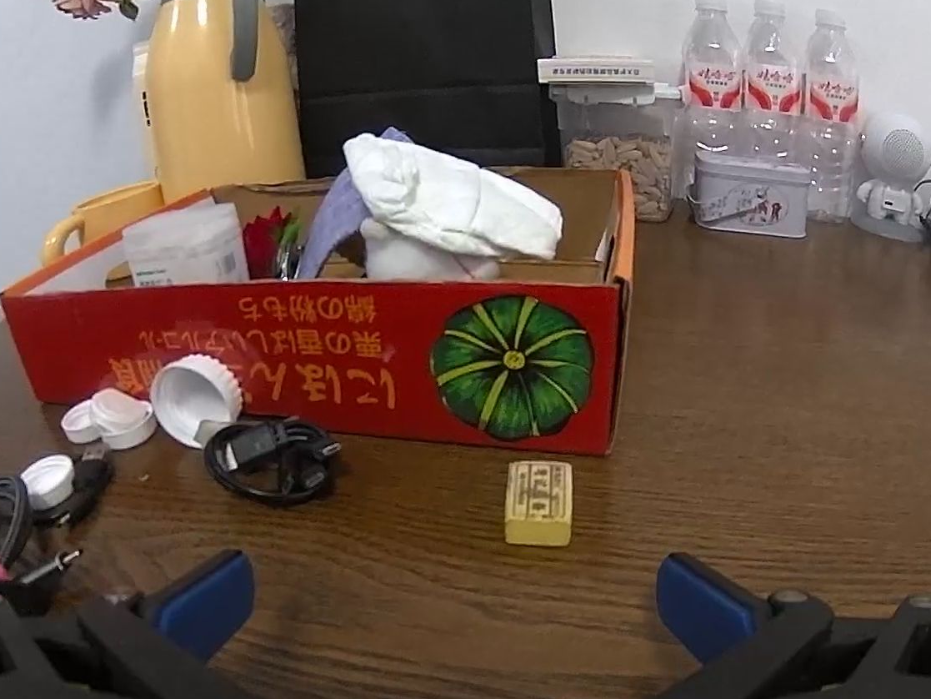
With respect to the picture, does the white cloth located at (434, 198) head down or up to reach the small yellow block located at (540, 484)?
Down
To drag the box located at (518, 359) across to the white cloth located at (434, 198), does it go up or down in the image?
Up
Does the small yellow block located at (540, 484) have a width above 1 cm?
Yes
